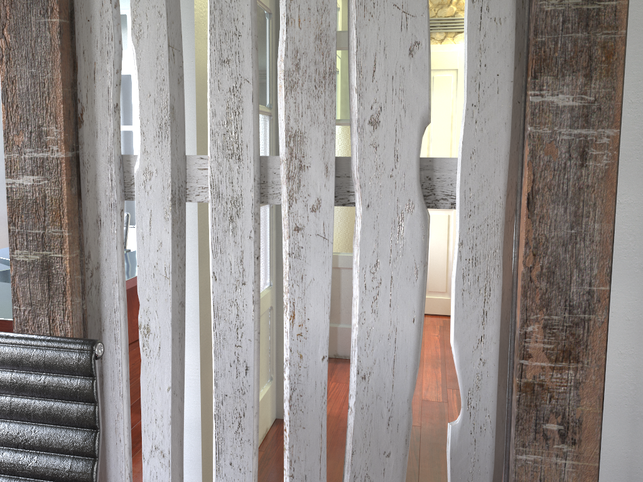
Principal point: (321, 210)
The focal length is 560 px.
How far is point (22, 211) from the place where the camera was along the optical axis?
1.44m

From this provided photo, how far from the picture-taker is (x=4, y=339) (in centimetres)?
115

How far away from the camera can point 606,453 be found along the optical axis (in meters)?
1.21

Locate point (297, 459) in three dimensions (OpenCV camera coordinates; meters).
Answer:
(-0.06, 0.63, 1.41)

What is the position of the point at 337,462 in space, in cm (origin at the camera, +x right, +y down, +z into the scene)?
(7, 115, 252)

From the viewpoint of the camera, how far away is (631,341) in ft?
3.87

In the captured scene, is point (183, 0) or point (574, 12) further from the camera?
point (183, 0)

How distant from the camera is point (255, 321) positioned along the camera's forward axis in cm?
140

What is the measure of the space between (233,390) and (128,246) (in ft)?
12.7

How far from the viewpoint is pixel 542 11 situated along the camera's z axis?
45.3 inches

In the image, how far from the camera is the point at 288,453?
1410 mm

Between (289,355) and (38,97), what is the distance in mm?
901

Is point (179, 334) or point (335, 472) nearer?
point (179, 334)

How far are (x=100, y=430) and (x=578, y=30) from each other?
4.14 feet

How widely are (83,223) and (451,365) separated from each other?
286 cm

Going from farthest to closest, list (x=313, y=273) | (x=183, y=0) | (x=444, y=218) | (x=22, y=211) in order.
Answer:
(x=444, y=218), (x=183, y=0), (x=22, y=211), (x=313, y=273)

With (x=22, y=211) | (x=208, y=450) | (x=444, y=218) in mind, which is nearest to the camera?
(x=22, y=211)

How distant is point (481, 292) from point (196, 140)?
36.2 inches

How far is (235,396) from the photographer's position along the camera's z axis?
56.0 inches

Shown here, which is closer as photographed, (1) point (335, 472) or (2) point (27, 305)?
(2) point (27, 305)

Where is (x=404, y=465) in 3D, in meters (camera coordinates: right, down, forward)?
(0.20, 0.62, 1.35)

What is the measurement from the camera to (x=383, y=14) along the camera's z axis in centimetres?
125

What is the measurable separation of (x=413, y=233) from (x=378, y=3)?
0.53 meters
